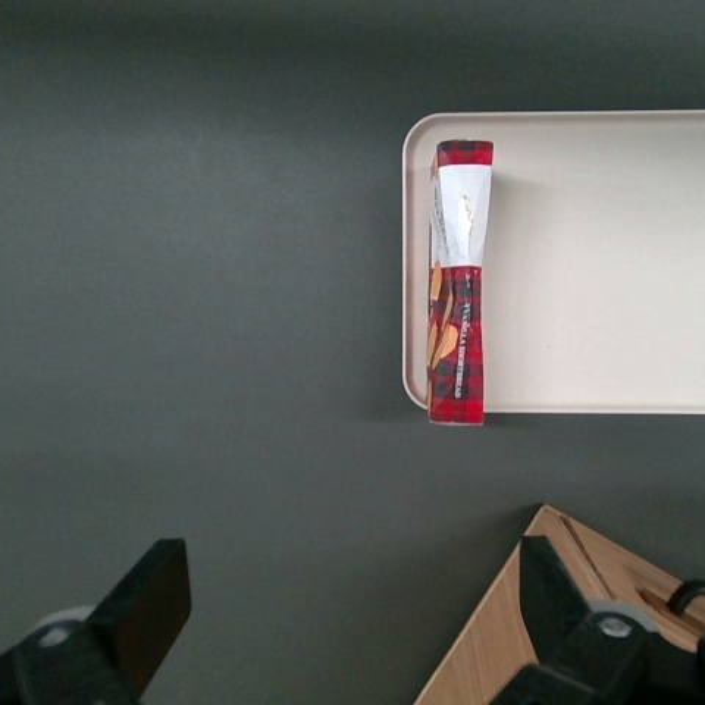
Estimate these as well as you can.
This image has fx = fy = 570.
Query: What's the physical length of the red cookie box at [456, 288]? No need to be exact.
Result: About 23 centimeters.
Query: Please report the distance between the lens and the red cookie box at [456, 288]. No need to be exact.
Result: About 46 centimeters.
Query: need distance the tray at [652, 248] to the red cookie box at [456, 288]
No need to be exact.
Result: About 19 centimeters.
